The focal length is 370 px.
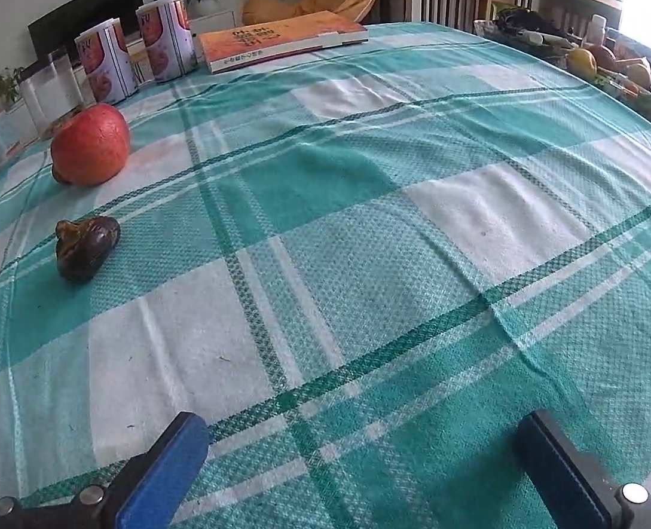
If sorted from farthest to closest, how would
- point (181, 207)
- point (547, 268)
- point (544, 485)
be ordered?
point (181, 207) > point (547, 268) > point (544, 485)

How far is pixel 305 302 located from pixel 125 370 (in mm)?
81

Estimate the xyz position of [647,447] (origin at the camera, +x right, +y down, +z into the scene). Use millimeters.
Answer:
(116, 62, 81)

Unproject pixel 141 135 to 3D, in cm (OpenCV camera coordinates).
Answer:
(-16.9, -12.1, 29.5)

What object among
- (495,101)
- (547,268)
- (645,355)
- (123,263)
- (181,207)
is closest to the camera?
(645,355)

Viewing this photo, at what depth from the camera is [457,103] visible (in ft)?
0.876

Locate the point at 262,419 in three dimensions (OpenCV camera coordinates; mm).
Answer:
(-22, 50, 113)

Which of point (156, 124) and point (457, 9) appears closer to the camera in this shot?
point (156, 124)

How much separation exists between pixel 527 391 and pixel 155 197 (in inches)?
8.86

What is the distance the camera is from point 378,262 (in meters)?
0.156

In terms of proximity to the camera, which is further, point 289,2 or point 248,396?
point 289,2

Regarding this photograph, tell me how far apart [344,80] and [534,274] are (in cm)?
25.3

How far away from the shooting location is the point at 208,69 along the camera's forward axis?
1.366 ft

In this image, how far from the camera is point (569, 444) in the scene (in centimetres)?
7.2

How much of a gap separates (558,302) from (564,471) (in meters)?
0.082

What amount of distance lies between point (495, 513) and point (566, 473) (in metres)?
0.030

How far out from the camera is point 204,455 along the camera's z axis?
103 millimetres

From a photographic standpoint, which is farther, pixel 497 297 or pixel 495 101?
pixel 495 101

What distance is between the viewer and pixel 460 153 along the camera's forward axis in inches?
8.31

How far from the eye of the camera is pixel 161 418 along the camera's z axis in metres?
0.116

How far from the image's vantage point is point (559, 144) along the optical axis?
0.718ft

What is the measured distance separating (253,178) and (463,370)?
15.8cm

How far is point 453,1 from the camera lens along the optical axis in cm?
158.8
